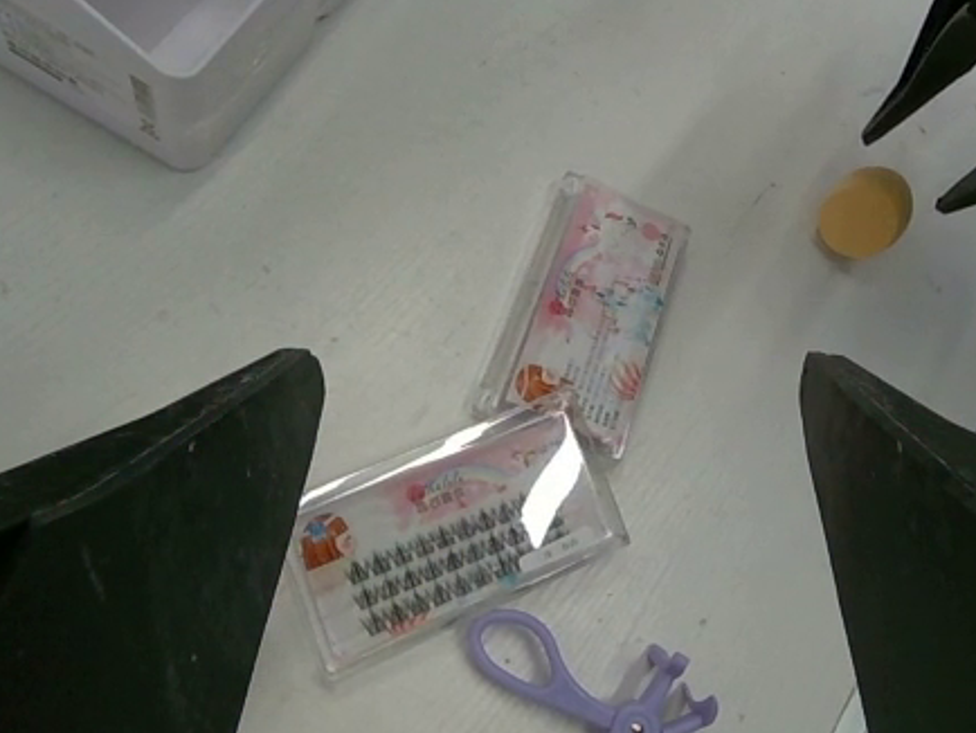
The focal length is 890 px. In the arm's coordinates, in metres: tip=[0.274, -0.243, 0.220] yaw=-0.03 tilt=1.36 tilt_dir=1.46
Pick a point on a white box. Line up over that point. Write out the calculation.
White box: at (156, 86)
Where the gripper would land: (391, 549)
Error right in the image ≈ -0.101 m
Error up in the image ≈ 0.134 m
Image right, in the arm's axes = (cos(yaw), sin(yaw)) = (cos(-0.03), sin(-0.03)) = (1.000, -0.030)
Image up, in the arm's axes = (-sin(yaw), cos(yaw)) = (0.030, 1.000)
Move = error right × image right + error up × image up = -0.101 × (1.000, -0.030) + 0.134 × (0.030, 1.000) = (-0.097, 0.137) m
New position = tip + move = (0.274, -0.243) + (-0.097, 0.137) = (0.177, -0.106) m
Length of the move = √((-0.097)² + 0.137²) = 0.168 m
Lined up before the move (within 0.02 m)? 0.168 ≥ 0.02, so no
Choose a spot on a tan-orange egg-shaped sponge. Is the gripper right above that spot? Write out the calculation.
Tan-orange egg-shaped sponge: at (864, 212)
Where the gripper would land: (391, 549)
Error right in the image ≈ 0.203 m
Error up in the image ≈ 0.164 m
Image right, in the arm's axes = (cos(yaw), sin(yaw)) = (cos(-0.03), sin(-0.03)) = (1.000, -0.030)
Image up, in the arm's axes = (-sin(yaw), cos(yaw)) = (0.030, 1.000)
Move = error right × image right + error up × image up = 0.203 × (1.000, -0.030) + 0.164 × (0.030, 1.000) = (0.208, 0.158) m
New position = tip + move = (0.274, -0.243) + (0.208, 0.158) = (0.482, -0.085) m
Length of the move = √(0.208² + 0.158²) = 0.261 m
Lined up (within 0.02 m)? 0.261 ≥ 0.02, so no
